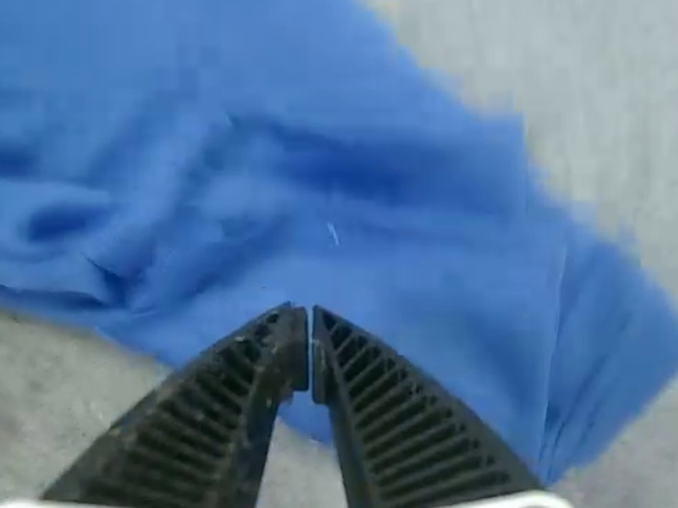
[INFO] the surface at column 289, row 360 depth value: 0.123 meters
[INFO] estimated depth of the surface at column 236, row 438: 0.095 meters
[INFO] lens-to-surface at column 303, row 193 distance: 0.187 meters
[INFO] depth of the surface at column 218, row 453: 0.092 meters
